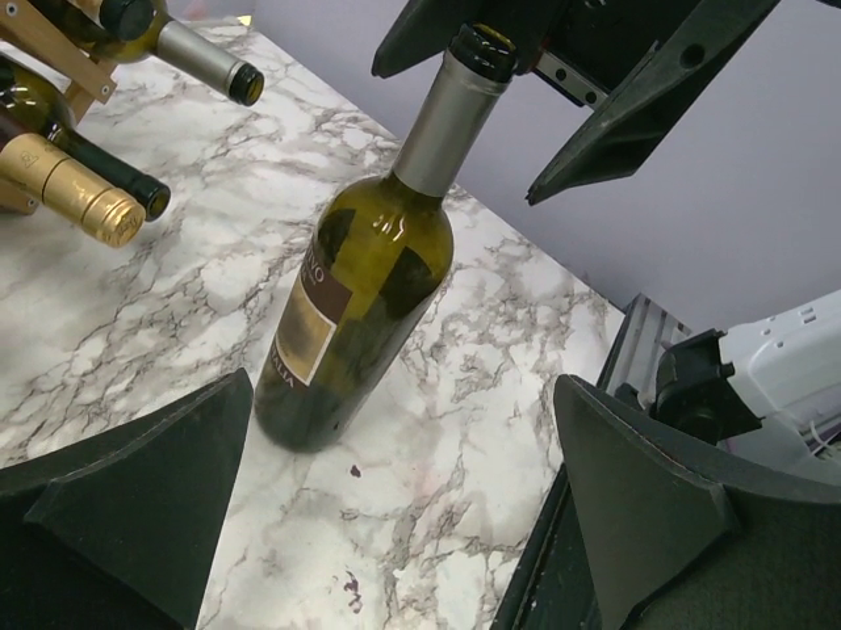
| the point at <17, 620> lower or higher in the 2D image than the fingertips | lower |
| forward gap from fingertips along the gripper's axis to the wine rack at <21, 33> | 257 mm |
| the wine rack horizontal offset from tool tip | 242 mm to the left |
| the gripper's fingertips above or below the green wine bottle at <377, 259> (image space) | below |
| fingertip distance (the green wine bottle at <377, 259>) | 108 mm |
